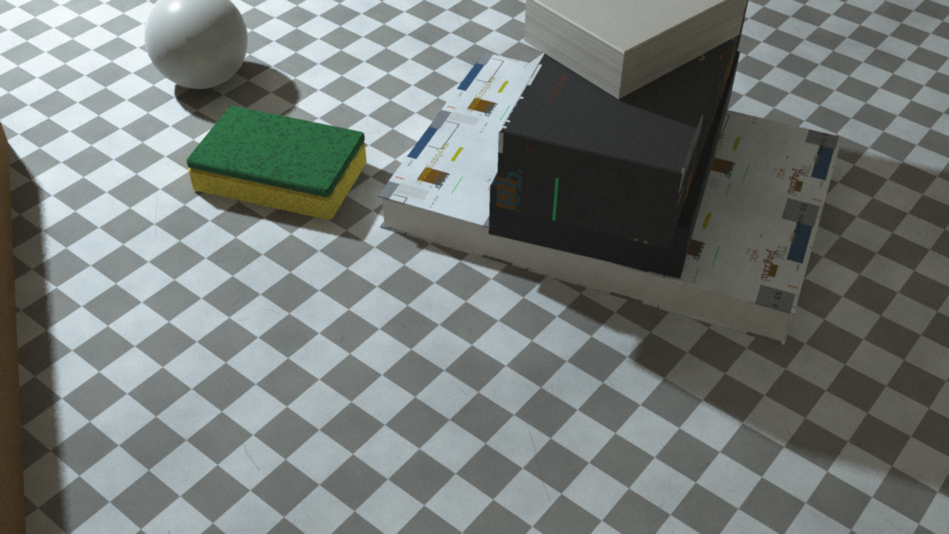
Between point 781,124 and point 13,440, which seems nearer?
point 13,440

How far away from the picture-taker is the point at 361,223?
0.629 metres

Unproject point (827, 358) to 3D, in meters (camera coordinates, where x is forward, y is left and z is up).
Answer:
(0.558, -0.184, -0.048)

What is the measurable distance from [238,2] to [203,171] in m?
0.224

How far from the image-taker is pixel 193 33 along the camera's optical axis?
0.677 metres

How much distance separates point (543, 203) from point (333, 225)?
14.9 cm

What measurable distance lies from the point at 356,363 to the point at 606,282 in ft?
0.471

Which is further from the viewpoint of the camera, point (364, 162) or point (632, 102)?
point (364, 162)

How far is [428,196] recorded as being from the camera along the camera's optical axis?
0.610 metres

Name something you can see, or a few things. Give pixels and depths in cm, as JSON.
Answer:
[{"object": "ball", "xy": [196, 41], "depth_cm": 67.8}]

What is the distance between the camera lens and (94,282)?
59.2 cm

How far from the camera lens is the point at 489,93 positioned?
0.682m

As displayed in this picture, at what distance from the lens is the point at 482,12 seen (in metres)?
0.799

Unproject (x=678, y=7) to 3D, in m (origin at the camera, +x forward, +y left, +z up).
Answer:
(0.545, -0.104, 0.132)

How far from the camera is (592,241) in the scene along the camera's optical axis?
1.856ft

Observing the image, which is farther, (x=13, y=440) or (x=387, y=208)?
(x=387, y=208)

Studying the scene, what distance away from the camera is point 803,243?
1.918ft

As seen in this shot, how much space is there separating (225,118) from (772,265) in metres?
0.338
